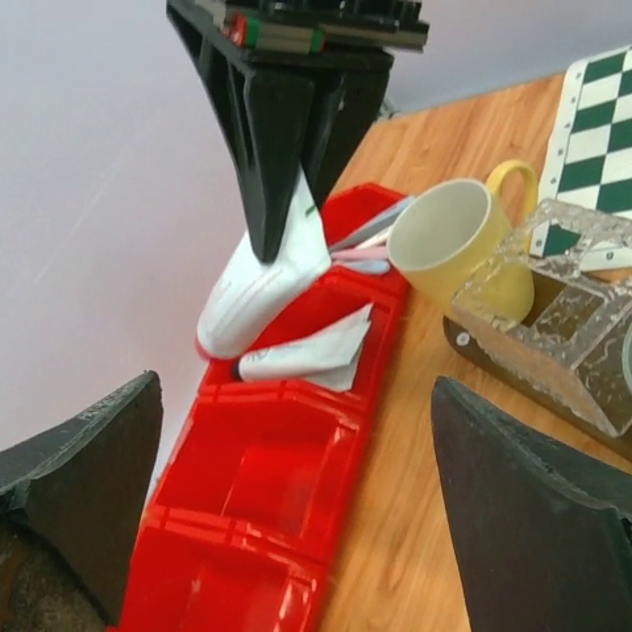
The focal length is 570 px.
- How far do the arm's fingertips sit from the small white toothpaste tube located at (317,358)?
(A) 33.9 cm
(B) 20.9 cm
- (A) 33.9 cm
